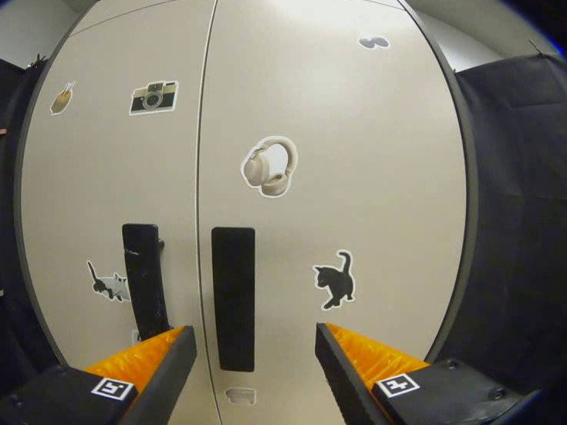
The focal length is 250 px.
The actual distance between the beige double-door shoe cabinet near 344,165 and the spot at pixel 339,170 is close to 0.6 cm.
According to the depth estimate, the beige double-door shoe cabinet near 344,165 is 19.4 cm from the camera.
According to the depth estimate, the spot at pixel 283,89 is 18.8 cm from the camera.
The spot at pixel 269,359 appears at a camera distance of 20.4 cm.
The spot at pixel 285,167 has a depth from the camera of 19.2 cm.
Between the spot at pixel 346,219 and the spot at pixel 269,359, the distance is 17.0 cm.
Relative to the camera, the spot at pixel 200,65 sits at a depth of 18.1 cm.
